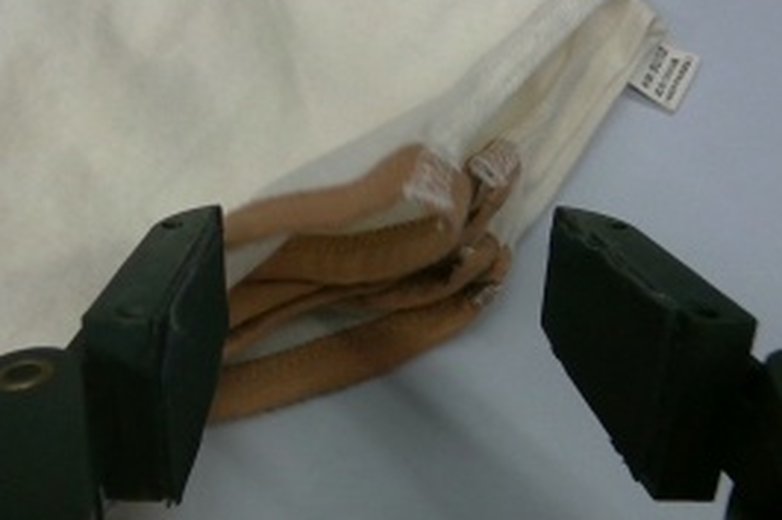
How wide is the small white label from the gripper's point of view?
1.2 cm

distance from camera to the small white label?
17.0 cm

